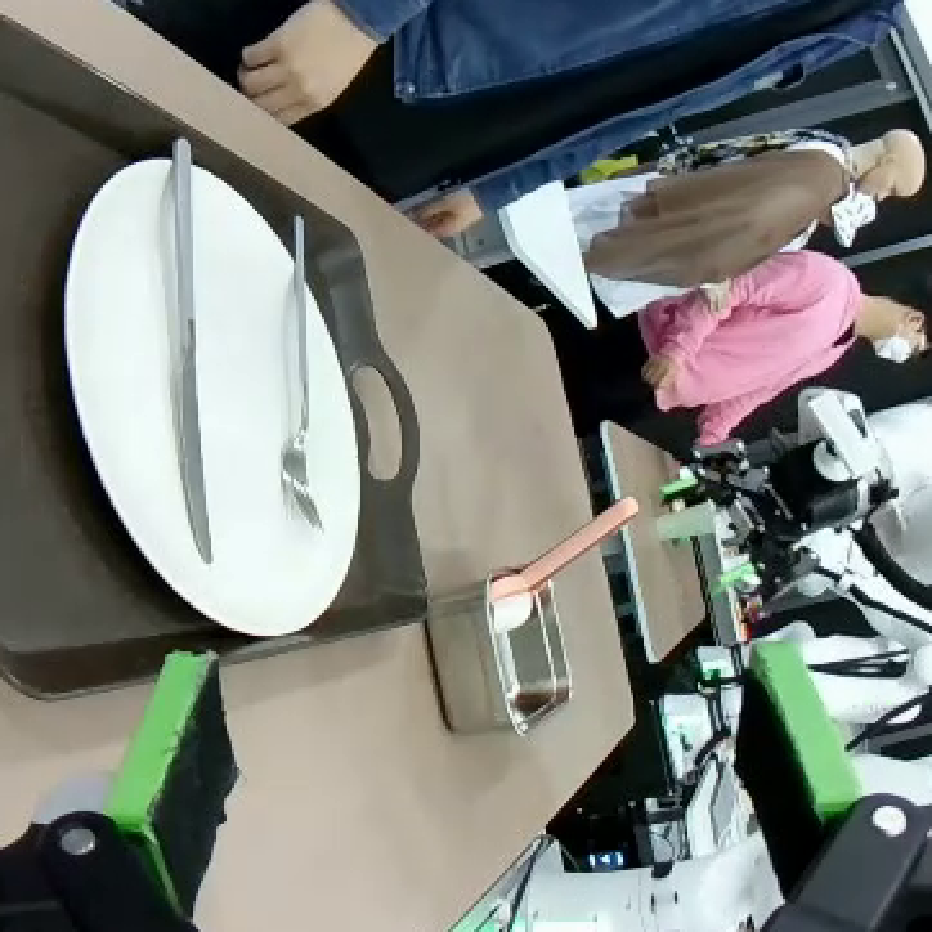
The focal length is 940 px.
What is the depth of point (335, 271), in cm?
65.2
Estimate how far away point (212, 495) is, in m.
0.453
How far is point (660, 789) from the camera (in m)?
2.010
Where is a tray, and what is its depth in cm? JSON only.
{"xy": [75, 616], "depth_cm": 35.6}
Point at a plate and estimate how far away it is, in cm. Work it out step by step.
Pixel: (276, 570)
Edges: (134, 167), (289, 631)
Size in pixels = sqrt((289 - 134)^2 + (631 - 167)^2) = 489 px
Physical size: about 24.8 cm
Distance from the camera = focal length * physical size / size in pixels = 940 * 24.8 / 489 = 47.7 cm
